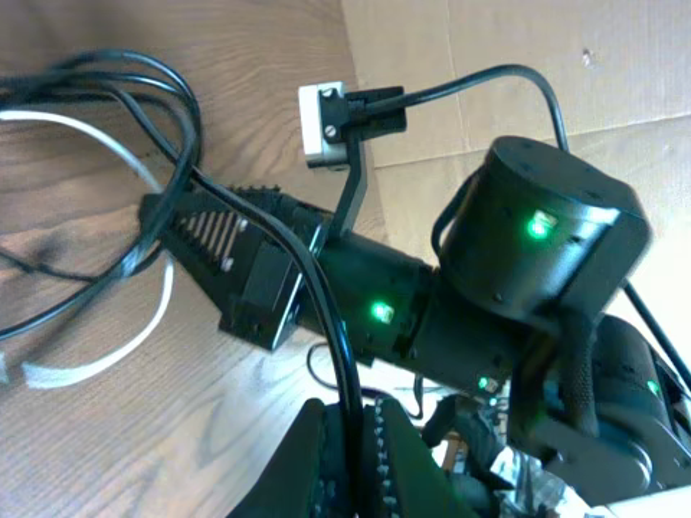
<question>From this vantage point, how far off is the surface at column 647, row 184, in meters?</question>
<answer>0.724 m.</answer>
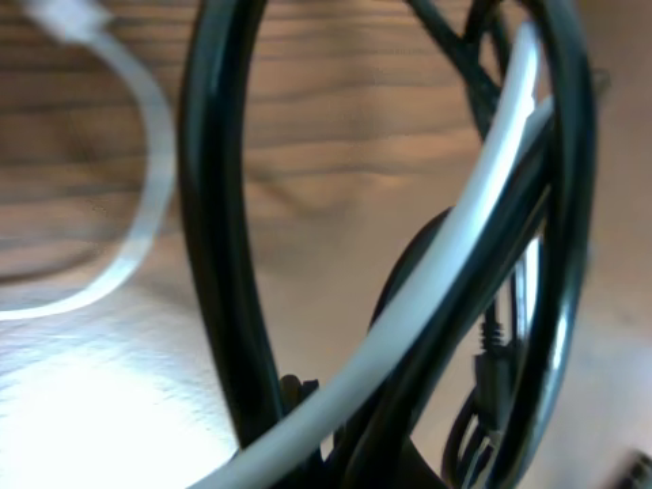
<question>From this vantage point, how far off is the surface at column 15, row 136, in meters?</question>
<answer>0.138 m.</answer>
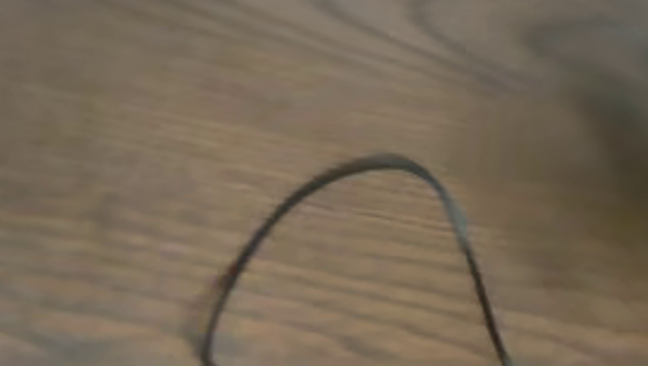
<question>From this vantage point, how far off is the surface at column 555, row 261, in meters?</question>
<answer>0.561 m.</answer>
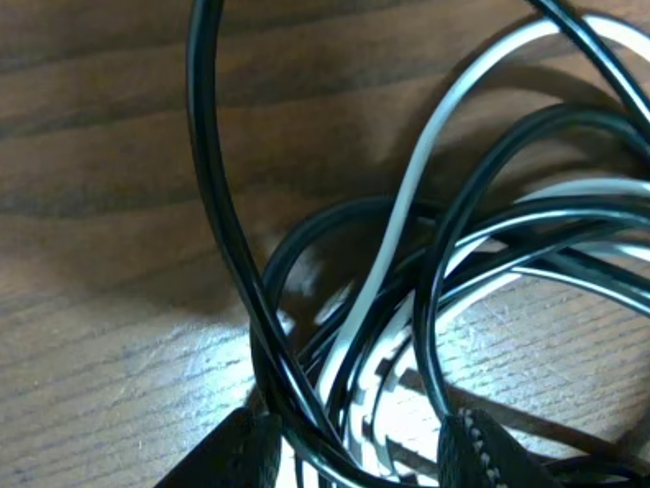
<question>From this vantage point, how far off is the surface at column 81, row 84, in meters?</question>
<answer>0.103 m.</answer>
